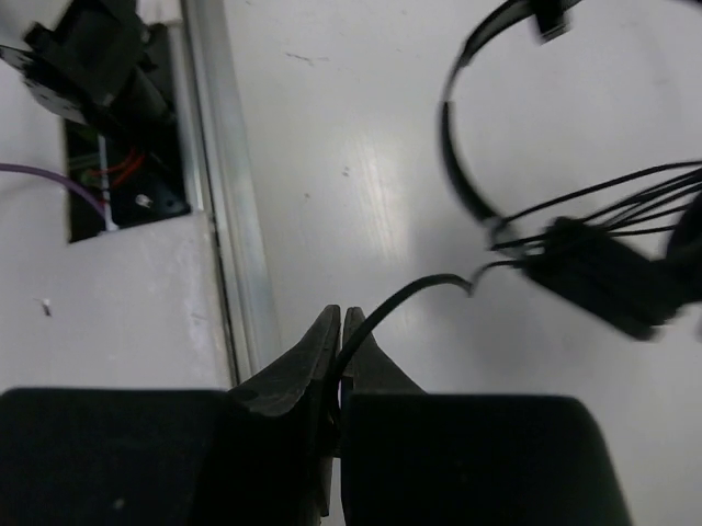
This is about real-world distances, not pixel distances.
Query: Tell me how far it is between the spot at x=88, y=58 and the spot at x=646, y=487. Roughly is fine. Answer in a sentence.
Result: The direct distance between the spot at x=88, y=58 and the spot at x=646, y=487 works out to 49 cm.
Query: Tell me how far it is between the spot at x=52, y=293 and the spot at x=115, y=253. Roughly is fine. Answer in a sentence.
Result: The direct distance between the spot at x=52, y=293 and the spot at x=115, y=253 works out to 6 cm.
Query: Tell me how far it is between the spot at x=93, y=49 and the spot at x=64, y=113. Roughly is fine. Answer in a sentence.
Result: The direct distance between the spot at x=93, y=49 and the spot at x=64, y=113 works out to 7 cm.
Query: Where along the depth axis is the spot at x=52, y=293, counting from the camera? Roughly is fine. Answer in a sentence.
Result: The spot at x=52, y=293 appears at a camera distance of 37 cm.
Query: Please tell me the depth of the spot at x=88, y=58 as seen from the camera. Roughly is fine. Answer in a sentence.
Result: The spot at x=88, y=58 has a depth from the camera of 27 cm.
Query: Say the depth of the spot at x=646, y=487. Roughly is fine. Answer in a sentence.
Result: The scene depth at the spot at x=646, y=487 is 32 cm.
